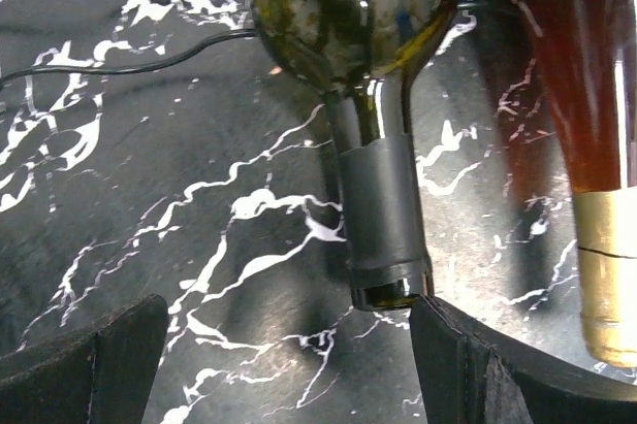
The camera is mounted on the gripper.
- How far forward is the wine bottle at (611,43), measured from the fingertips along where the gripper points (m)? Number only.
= 0.057
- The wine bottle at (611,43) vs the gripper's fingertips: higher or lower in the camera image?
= higher
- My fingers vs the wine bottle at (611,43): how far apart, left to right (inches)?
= 4.1 right
